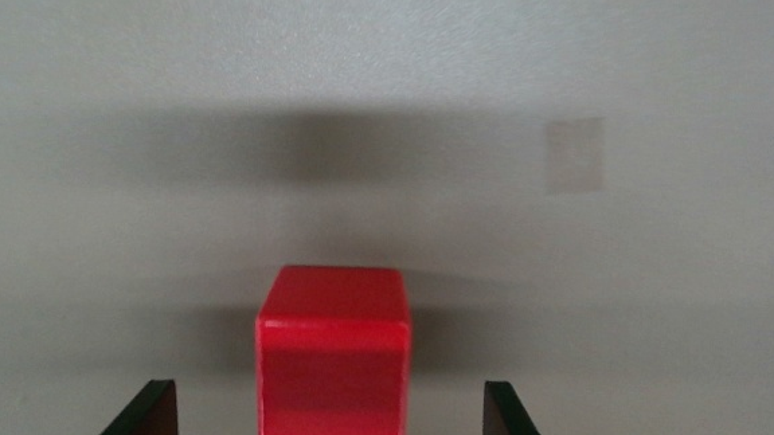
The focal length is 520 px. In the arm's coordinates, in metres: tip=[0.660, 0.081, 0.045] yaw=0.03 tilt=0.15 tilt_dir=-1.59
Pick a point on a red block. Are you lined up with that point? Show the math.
Red block: pixel (331, 324)
Going straight down, the gripper lands at: (333, 379)
Error right in the picture ≈ 0.000 m
Error up in the picture ≈ 0.019 m
Picture right, in the arm's axes = (cos(yaw), sin(yaw)) = (cos(0.03), sin(0.03)) = (1.000, 0.030)
Picture up, in the arm's axes = (-sin(yaw), cos(yaw)) = (-0.030, 1.000)
Move = error right × picture right + error up × picture up = 0.000 × (1.000, 0.030) + 0.019 × (-0.030, 1.000) = (-0.001, 0.019) m
Target = tip + move = (0.660, 0.081) + (-0.001, 0.019) = (0.659, 0.100) m
Length of the move = √((-0.001)² + 0.019²) = 0.019 m
Lined up (within 0.02 m)? 0.019 < 0.02, so yes
